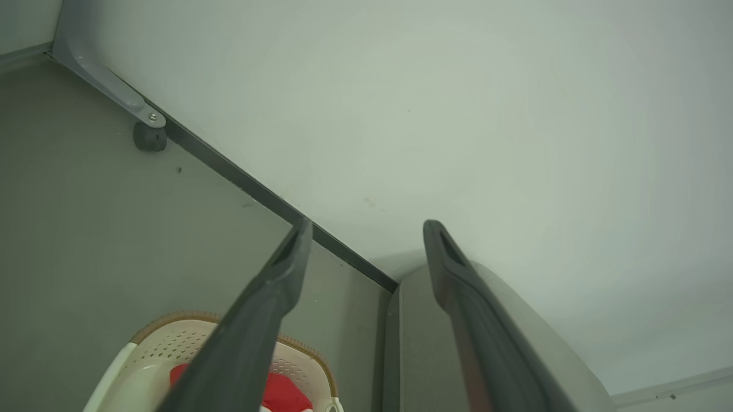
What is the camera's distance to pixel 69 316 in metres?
0.348

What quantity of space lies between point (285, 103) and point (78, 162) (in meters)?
0.364

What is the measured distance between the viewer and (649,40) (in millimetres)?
426

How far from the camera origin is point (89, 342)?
35.2cm

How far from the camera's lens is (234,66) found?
500mm

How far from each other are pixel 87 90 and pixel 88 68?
77 millimetres

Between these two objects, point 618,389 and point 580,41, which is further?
point 618,389

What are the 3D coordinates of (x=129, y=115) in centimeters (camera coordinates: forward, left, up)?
(54.7, 48.8, 21.0)

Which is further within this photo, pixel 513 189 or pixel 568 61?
pixel 513 189

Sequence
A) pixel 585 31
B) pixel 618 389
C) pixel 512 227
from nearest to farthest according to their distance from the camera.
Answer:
pixel 585 31 < pixel 512 227 < pixel 618 389

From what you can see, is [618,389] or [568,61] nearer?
[568,61]

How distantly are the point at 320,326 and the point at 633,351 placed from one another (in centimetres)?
127.0

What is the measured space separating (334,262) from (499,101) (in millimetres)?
559

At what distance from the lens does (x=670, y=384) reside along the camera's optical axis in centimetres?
113.6

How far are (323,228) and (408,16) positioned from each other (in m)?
0.504

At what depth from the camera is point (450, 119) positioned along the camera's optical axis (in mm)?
542

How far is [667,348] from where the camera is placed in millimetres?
1029

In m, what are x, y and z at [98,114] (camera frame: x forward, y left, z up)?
(0.502, 0.512, 0.198)

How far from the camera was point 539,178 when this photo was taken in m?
0.608

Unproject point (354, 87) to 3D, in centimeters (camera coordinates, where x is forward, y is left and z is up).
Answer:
(51.6, 2.4, 24.3)

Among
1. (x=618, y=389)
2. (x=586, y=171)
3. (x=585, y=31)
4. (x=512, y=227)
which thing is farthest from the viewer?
(x=618, y=389)

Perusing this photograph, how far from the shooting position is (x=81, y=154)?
0.450 meters

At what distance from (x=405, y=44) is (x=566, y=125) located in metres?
0.349
